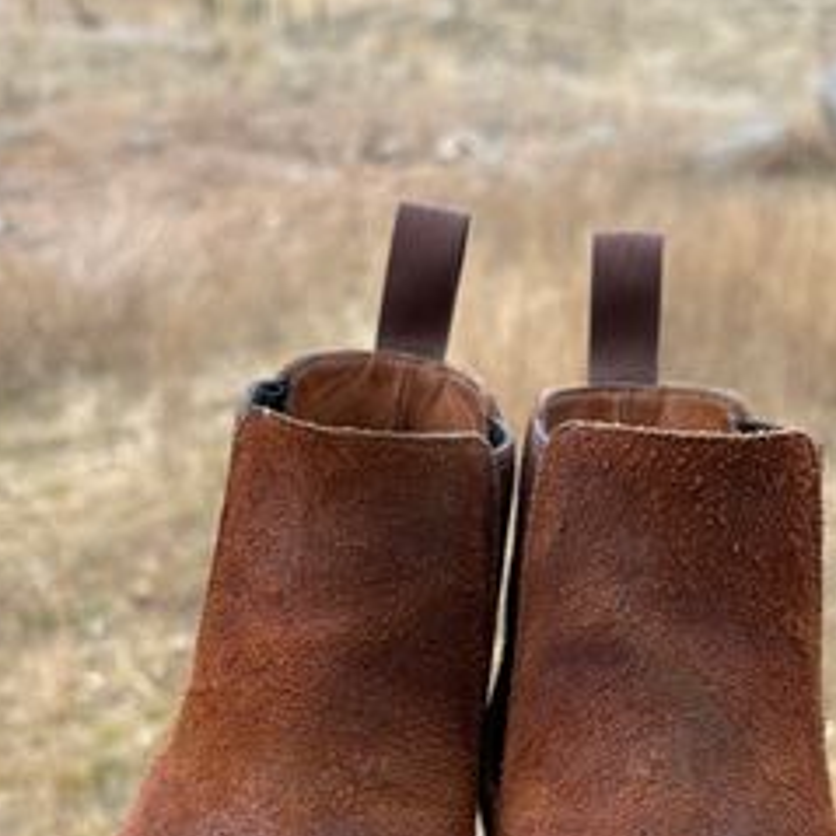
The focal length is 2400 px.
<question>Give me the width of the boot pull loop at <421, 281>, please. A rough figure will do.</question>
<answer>2 cm</answer>
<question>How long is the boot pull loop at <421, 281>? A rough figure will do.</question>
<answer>4 cm</answer>
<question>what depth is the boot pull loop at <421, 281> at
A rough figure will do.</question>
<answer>69 cm</answer>
